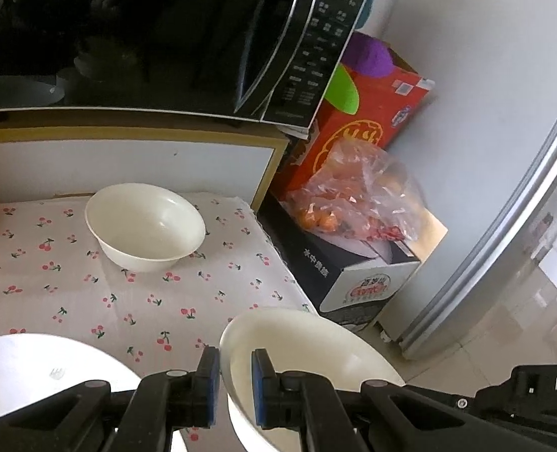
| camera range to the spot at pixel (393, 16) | 76.7 cm |
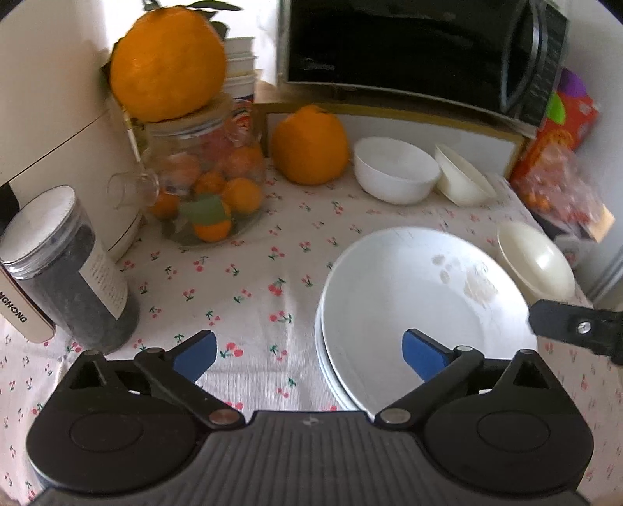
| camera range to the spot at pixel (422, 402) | 6.3 cm |
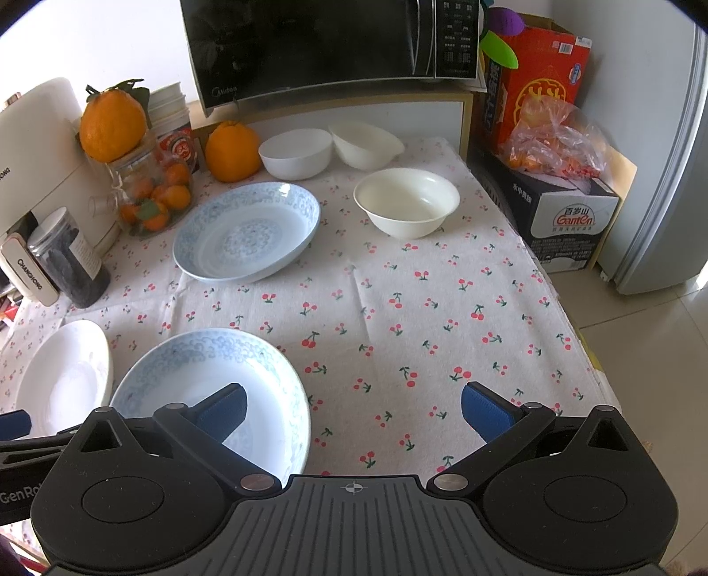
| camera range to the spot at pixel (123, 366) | 27.0 cm |
